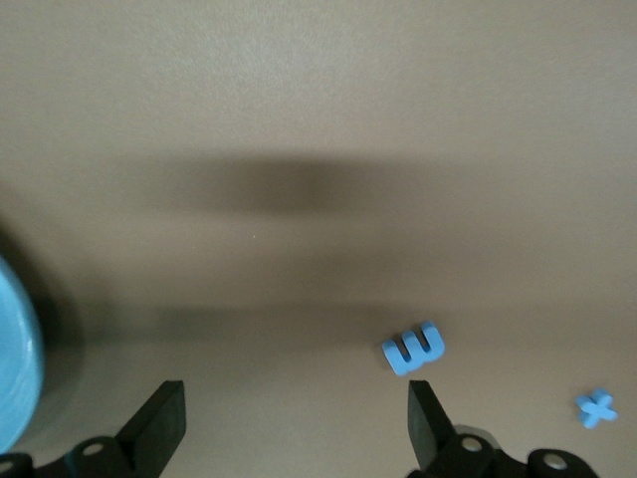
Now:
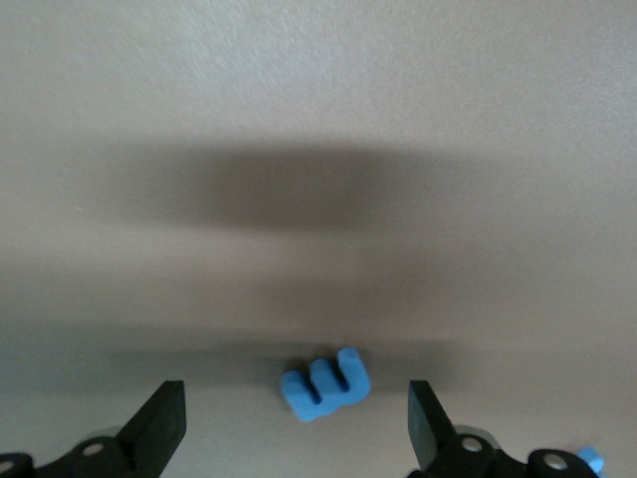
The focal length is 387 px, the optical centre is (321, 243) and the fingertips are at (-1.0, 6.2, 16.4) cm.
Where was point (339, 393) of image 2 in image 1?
[423, 353]
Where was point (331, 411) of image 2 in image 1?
[419, 367]
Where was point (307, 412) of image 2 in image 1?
[401, 368]
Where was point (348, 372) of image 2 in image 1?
[429, 338]
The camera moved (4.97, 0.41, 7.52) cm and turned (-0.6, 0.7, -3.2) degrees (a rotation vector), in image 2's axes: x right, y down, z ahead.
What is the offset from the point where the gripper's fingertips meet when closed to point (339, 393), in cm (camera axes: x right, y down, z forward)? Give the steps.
Match in image 1: (423, 353)
Lens distortion: small
With the camera's turn undone = (423, 353) rotated by (0.6, -0.7, 3.2) degrees = (412, 354)
Disparity in x = 412 − 339 = 73 px
Pixels from centre = 412 − 321 = 91 px
Depth = (focal length × move right − pixels from centre × move ahead) / disparity = (387 × 4.97 − 91 × 7.52) / 73 = (1923.39 − 684.32) / 73 = 1239.07 / 73 = 17.0 cm
Right of the camera = (x − centre x) × depth / focal length = (339 − 321) × 17.0 / 387 = 0.8 cm
Down from the camera = (y − centre y) × depth / focal length = (393 − 243) × 17.0 / 387 = 6.6 cm
Offset = (right, down, depth) − fingertips = (0.8, 6.6, 17.0) − (-1.0, 6.2, 16.4) = (1.8, 0.4, 0.6) cm
Between the fingers? maybe
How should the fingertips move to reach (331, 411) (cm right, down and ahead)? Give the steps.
Match in image 1: (419, 367)
Lens distortion: small
With the camera's turn undone = (419, 367) rotated by (0.6, -0.7, 3.2) degrees = (407, 367)
Disparity in x = 407 − 331 = 76 px
Pixels from centre = 407 − 321 = 86 px
Depth = (focal length × move right − pixels from centre × move ahead) / disparity = (387 × 4.97 − 86 × 7.52) / 76 = (1923.39 − 646.72) / 76 = 1276.67 / 76 = 16.8 cm
Right of the camera = (x − centre x) × depth / focal length = (331 − 321) × 16.8 / 387 = 0.4 cm
Down from the camera = (y − centre y) × depth / focal length = (411 − 243) × 16.8 / 387 = 7.3 cm
Offset = (right, down, depth) − fingertips = (0.4, 7.3, 16.8) − (-1.0, 6.2, 16.4) = (1.4, 1.1, 0.4) cm
Between the fingers? maybe
